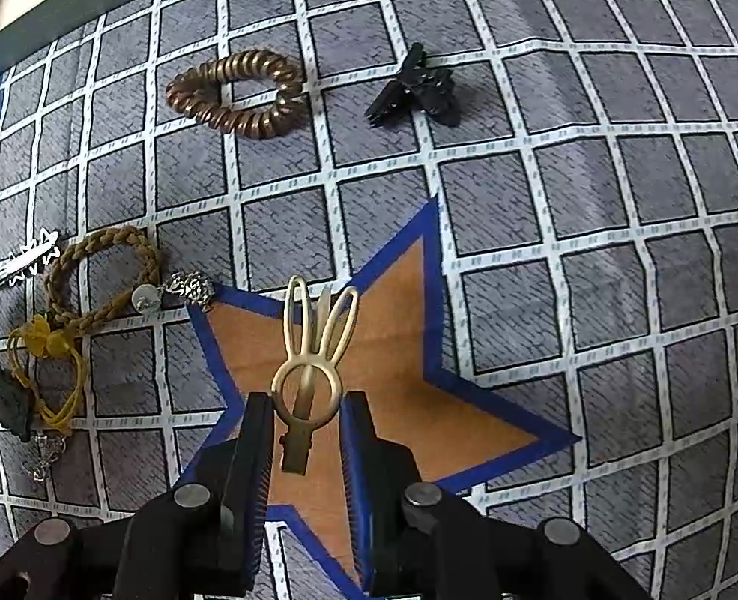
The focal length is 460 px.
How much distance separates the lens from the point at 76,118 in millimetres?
193

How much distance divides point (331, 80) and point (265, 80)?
3.0 centimetres

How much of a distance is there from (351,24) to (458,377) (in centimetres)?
15.7

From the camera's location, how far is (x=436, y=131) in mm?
173

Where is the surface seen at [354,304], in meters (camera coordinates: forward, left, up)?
(0.133, 0.004, -0.001)

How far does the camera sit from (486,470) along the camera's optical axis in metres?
0.157

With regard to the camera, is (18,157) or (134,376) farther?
(18,157)

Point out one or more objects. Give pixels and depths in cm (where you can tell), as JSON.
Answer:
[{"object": "checked cloth", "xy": [616, 156], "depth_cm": 16.4}, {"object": "small silver charm", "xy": [192, 289], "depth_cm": 17.3}, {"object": "bronze spiral hair tie", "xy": [237, 92]}, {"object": "orange star", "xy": [412, 419], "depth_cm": 16.2}, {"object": "gold rabbit-shaped hair clip", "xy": [311, 366], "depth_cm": 12.7}]

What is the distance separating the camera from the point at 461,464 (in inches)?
6.22

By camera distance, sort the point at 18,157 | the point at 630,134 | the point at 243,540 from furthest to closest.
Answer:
1. the point at 18,157
2. the point at 630,134
3. the point at 243,540

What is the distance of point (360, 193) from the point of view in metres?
0.173

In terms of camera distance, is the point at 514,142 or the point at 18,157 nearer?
the point at 514,142

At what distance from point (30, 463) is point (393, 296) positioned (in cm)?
19.5

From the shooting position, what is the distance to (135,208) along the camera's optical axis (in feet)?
0.598

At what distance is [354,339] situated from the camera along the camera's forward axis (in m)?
0.166

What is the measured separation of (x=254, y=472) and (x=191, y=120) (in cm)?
16.5

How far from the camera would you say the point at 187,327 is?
6.84 inches

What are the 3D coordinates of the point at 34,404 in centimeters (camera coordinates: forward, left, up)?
(17.2, 15.6, -5.1)
